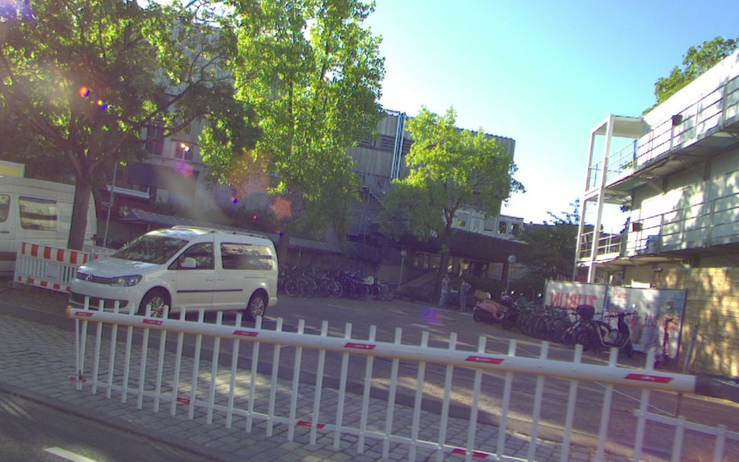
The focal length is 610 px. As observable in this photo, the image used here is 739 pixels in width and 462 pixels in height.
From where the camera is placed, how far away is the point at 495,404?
8038 millimetres

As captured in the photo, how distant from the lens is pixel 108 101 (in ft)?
42.0

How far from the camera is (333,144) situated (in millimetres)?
28107

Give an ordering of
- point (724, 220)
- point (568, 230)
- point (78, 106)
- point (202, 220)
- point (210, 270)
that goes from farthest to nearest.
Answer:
1. point (202, 220)
2. point (568, 230)
3. point (724, 220)
4. point (78, 106)
5. point (210, 270)

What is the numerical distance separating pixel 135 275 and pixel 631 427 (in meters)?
8.00

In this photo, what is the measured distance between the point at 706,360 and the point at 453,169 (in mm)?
22512

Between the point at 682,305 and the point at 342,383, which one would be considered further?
the point at 682,305

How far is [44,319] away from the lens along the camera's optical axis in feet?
33.9

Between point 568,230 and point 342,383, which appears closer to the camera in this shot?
point 342,383

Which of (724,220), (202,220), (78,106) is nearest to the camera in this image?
(78,106)

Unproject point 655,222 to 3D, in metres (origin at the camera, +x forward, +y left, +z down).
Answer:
(22.42, -10.01, -0.27)

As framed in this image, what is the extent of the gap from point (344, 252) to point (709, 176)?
102 ft

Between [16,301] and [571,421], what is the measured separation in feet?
34.3

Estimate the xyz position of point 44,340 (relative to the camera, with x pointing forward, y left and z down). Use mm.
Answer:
(8701, 4841, 1559)

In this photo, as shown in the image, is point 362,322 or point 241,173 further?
point 241,173

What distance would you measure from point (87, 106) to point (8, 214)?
3.15 m

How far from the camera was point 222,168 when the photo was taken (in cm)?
2576

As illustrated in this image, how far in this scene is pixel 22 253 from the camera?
1323cm

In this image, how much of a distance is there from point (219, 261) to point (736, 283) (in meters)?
11.3

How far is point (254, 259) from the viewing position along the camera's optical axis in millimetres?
13264

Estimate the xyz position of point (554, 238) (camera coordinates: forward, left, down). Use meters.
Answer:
(34.76, -10.15, 0.47)

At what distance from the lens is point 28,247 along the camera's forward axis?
13.2m

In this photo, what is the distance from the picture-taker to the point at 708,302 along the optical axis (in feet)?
50.1
